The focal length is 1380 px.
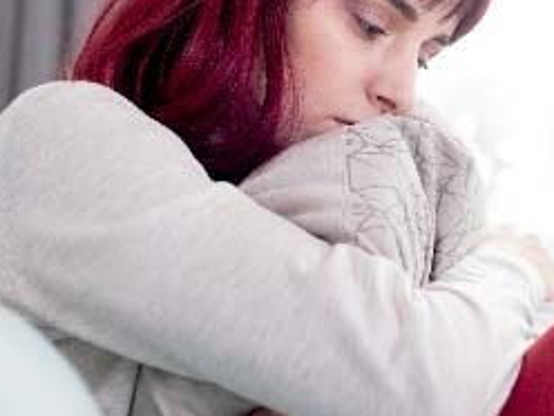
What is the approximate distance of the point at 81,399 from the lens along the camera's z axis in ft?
1.90

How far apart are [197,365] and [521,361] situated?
224mm

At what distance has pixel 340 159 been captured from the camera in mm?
926

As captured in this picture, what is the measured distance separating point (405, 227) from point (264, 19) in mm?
239

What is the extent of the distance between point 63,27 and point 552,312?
1453 millimetres

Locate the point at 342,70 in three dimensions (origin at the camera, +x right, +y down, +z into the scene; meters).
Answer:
(0.05, -0.11, 1.09)

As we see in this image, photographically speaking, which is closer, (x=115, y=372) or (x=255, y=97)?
(x=115, y=372)

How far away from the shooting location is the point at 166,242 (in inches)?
32.3

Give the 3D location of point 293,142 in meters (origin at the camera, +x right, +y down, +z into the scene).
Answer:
(0.01, -0.05, 1.10)

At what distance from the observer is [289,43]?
1.09 m

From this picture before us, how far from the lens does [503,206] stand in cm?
237

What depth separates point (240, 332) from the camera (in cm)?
80

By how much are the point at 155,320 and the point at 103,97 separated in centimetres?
17

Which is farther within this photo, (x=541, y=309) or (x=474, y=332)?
(x=541, y=309)

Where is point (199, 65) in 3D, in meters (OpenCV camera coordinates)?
(-0.06, -0.11, 1.06)

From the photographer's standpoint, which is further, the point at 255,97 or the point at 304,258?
the point at 255,97

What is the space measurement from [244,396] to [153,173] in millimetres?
148

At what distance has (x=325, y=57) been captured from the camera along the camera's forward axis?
109 centimetres

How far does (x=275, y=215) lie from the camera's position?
86cm

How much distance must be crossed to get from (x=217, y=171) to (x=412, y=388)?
34 centimetres

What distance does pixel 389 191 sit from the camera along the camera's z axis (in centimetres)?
92
